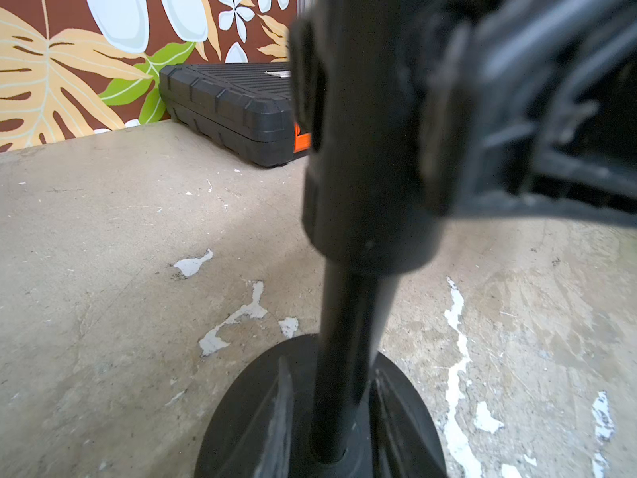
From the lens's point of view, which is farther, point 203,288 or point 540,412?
point 203,288

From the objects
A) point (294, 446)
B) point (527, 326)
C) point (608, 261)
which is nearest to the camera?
point (294, 446)

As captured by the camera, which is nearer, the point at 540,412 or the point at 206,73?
the point at 540,412

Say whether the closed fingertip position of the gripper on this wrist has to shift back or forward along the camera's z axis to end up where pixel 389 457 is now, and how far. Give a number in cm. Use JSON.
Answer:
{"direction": "back", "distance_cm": 2.8}

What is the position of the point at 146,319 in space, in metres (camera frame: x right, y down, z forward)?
(-0.113, 0.050, 0.185)

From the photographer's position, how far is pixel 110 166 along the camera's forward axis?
13.34 inches

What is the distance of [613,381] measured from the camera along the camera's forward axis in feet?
0.55

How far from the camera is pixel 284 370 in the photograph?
0.309 ft

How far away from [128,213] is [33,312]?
10.8cm

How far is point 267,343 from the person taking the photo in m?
0.18

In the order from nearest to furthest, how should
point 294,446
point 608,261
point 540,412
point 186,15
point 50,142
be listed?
point 294,446
point 540,412
point 608,261
point 50,142
point 186,15

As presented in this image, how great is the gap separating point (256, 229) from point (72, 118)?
378mm

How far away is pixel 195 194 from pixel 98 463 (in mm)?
228

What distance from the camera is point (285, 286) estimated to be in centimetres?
21.4

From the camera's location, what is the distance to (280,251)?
9.56 inches

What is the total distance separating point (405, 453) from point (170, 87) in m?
0.52

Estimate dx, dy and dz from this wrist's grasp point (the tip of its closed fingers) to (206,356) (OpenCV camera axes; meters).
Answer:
(-0.073, 0.018, 0.073)

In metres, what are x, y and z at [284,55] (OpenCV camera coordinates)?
(-0.087, -0.446, 0.694)

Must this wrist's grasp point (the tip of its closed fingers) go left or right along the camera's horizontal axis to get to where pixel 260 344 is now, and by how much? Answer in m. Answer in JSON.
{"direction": "left", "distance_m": 0.043}

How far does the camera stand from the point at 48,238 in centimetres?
23.8

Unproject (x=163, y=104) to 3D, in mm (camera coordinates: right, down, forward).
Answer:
(-284, -231, 509)

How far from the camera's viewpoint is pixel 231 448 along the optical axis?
0.12 meters

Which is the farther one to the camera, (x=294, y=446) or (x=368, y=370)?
(x=294, y=446)

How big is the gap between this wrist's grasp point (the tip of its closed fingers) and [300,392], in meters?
0.04

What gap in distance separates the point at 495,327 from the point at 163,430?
21.9 centimetres

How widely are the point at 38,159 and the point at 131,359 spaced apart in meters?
0.33

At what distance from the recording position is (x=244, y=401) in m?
0.13
